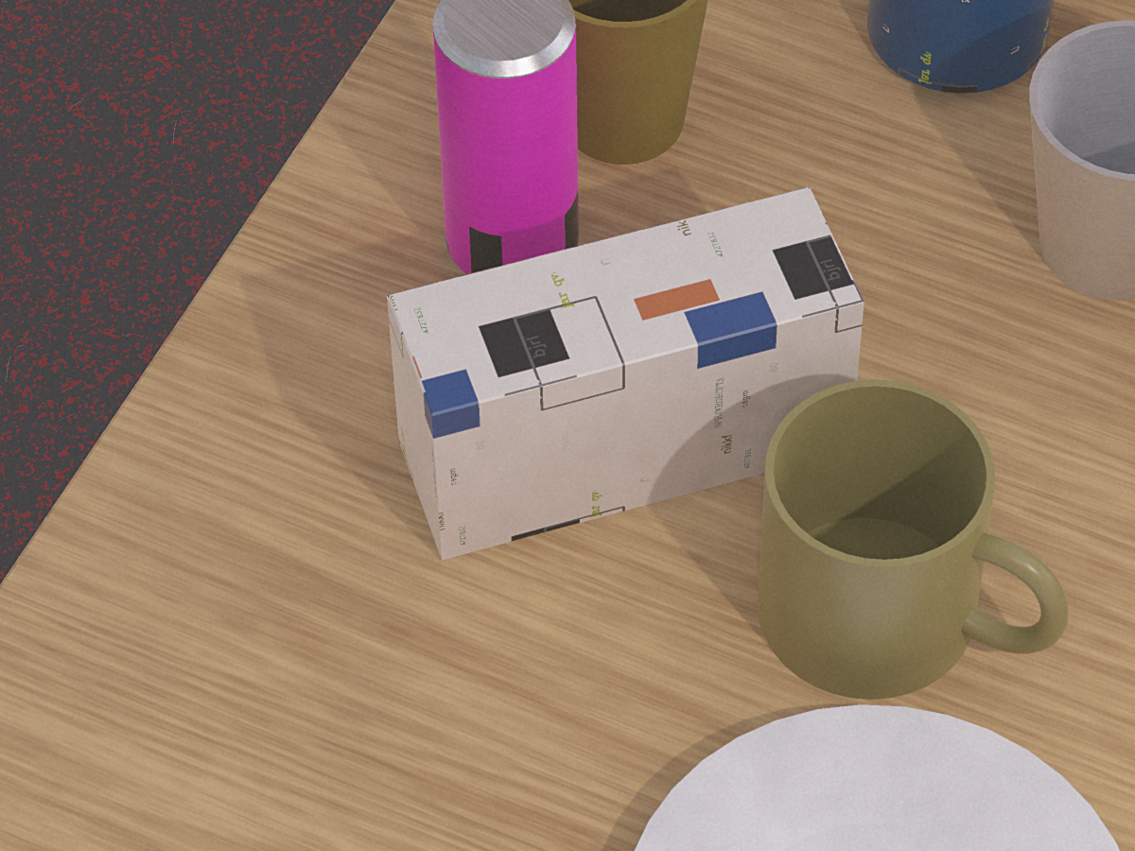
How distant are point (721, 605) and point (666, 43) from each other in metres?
0.225

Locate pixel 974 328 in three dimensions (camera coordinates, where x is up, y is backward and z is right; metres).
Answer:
(0.038, -1.431, 0.160)

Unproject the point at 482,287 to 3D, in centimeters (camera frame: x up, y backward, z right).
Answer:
(5.0, -132.8, -3.1)

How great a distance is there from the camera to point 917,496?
135.3cm

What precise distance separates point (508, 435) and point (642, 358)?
5.7cm

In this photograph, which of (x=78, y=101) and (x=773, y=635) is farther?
(x=78, y=101)

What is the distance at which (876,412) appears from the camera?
4.330 ft

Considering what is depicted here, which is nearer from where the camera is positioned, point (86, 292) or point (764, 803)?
point (764, 803)

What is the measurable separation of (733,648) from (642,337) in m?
0.123

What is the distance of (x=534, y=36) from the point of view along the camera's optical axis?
1345mm

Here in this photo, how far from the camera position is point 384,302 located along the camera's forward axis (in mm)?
1443

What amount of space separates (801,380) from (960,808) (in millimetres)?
171

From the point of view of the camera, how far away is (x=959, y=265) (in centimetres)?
145.0

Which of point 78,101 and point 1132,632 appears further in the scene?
point 78,101

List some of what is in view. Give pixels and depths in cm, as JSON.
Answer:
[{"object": "box", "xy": [617, 369], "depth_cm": 130.8}, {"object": "mug", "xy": [885, 505], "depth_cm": 136.6}]

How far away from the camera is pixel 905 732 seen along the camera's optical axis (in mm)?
1302

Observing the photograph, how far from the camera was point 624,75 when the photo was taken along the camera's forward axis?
1429 mm

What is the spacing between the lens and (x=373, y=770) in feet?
4.317
